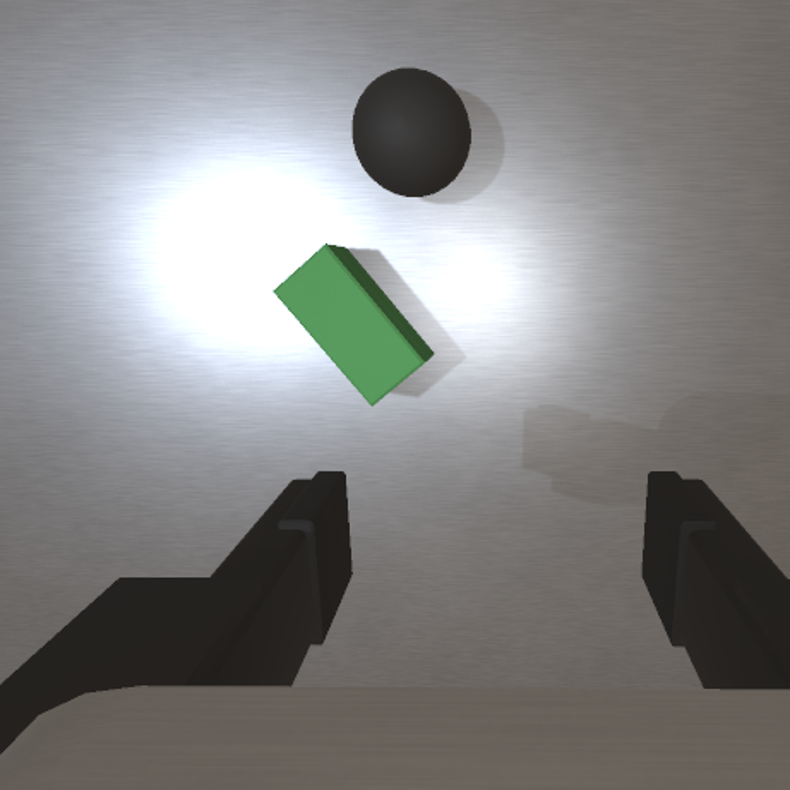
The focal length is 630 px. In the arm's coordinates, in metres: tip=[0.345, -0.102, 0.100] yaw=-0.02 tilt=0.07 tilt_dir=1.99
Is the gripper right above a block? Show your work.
Block: pixel (353, 321)
Spot straight below the gripper: (503, 417)
Offset right in the picture ≈ -0.051 m
Offset up in the picture ≈ 0.040 m
Picture right, in the arm's axes = (cos(yaw), sin(yaw)) = (cos(-0.02), sin(-0.02)) = (1.000, -0.020)
Picture up, in the arm's axes = (-sin(yaw), cos(yaw)) = (0.020, 1.000)
Move = offset right · picture right + offset up · picture up = -0.051 · (1.000, -0.020) + 0.040 · (0.020, 1.000) = (-0.050, 0.041) m
Goal = tip + move = (0.345, -0.102) + (-0.050, 0.041) = (0.295, -0.061) m
Length of the move = √((-0.050)² + 0.041²) = 0.065 m
Lined up (within 0.02 m)? 0.065 ≥ 0.02, so no
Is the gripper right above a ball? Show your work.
Ball: pixel (412, 132)
Spot straight below the gripper: (503, 417)
Offset right in the picture ≈ -0.028 m
Offset up in the picture ≈ 0.098 m
Picture right, in the arm's axes = (cos(yaw), sin(yaw)) = (cos(-0.02), sin(-0.02)) = (1.000, -0.020)
Picture up, in the arm's axes = (-sin(yaw), cos(yaw)) = (0.020, 1.000)
Move = offset right · picture right + offset up · picture up = -0.028 · (1.000, -0.020) + 0.098 · (0.020, 1.000) = (-0.026, 0.099) m
Goal = tip + move = (0.345, -0.102) + (-0.026, 0.099) = (0.319, -0.003) m
Length of the move = √((-0.026)² + 0.099²) = 0.102 m
Lined up (within 0.02 m)? 0.102 ≥ 0.02, so no
